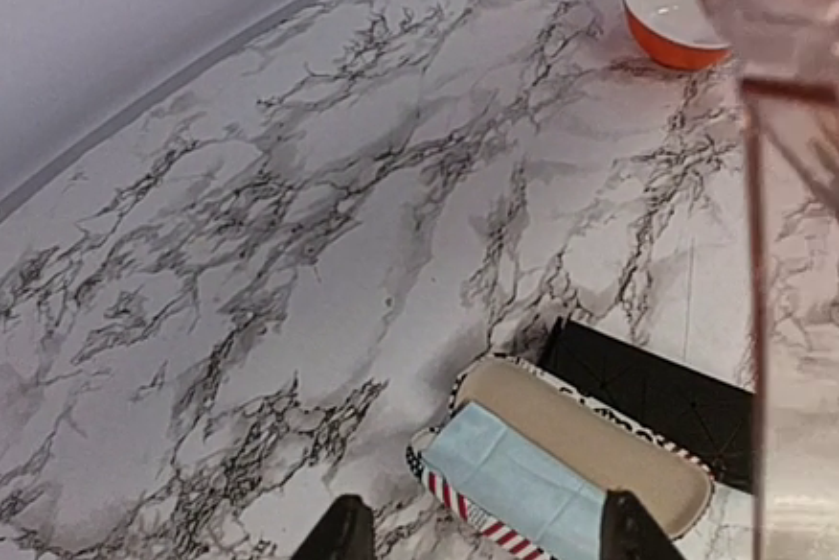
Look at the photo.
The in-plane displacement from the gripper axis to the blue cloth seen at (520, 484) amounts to 21 mm to the right and 206 mm down.
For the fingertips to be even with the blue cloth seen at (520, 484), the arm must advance 175 mm.
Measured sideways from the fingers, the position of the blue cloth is 21 mm to the right.
